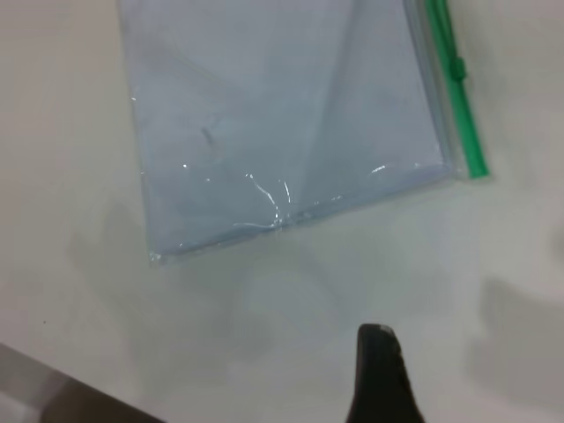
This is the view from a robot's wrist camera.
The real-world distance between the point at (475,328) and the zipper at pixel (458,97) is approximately 0.13 meters.
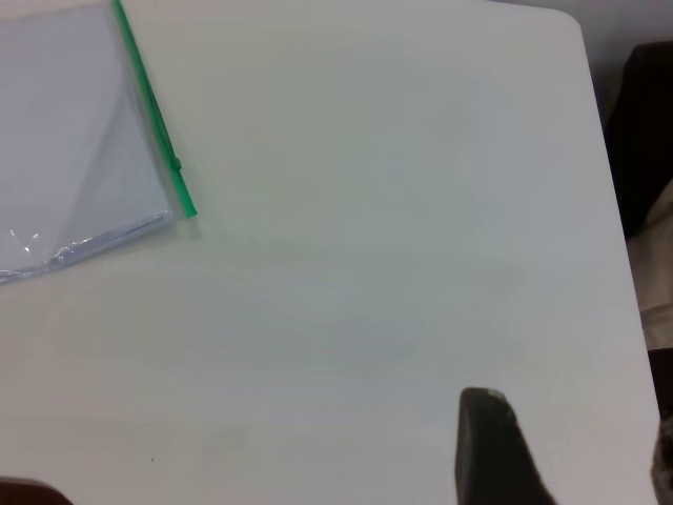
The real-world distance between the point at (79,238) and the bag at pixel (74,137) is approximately 0.11 meters.
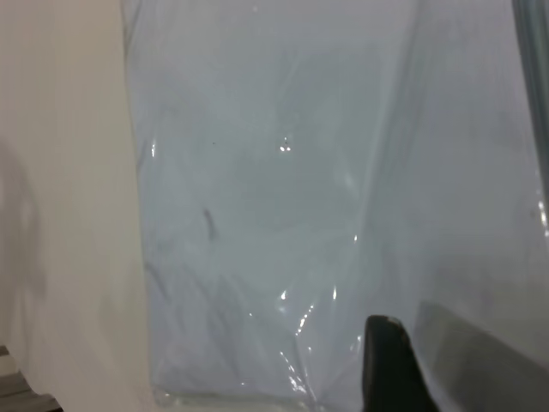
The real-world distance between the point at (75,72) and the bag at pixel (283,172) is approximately 0.20 meters.
